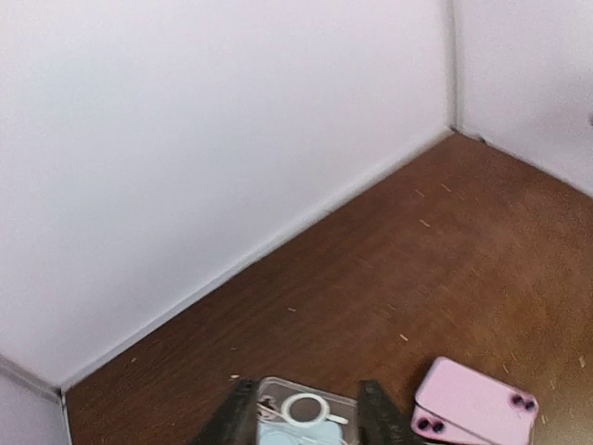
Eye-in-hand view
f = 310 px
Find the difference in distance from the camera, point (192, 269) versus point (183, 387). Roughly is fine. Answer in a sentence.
The gap is 121 mm.
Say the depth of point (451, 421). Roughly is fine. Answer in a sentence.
It's roughly 280 mm from the lens.
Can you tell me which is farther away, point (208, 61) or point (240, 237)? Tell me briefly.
Looks like point (240, 237).
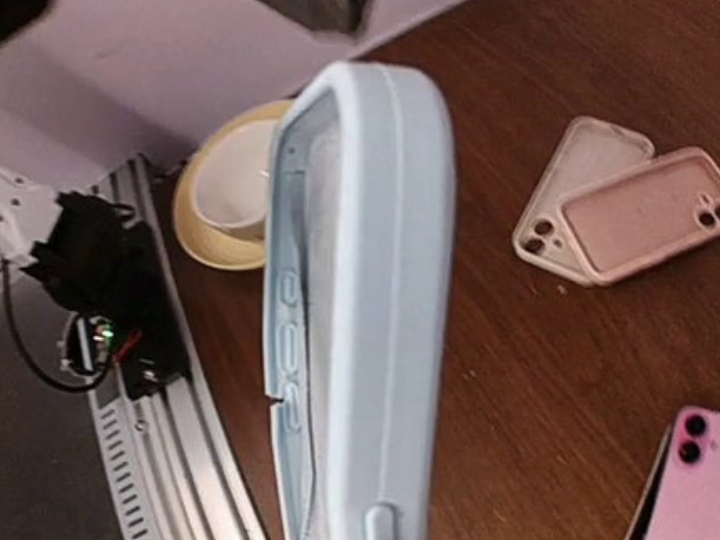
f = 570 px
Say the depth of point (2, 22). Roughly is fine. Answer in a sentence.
It's roughly 114 mm from the lens.
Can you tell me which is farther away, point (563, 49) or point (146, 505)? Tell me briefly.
Looks like point (563, 49).
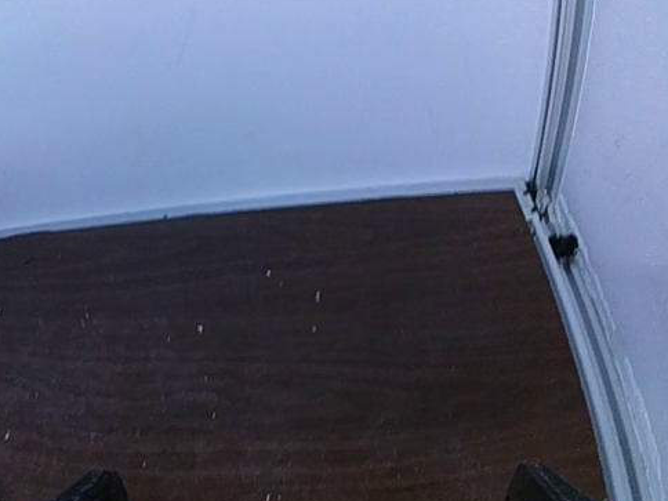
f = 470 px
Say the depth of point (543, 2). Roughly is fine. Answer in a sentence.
It's roughly 379 mm from the lens.
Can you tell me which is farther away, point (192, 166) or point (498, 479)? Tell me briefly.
Looks like point (192, 166).
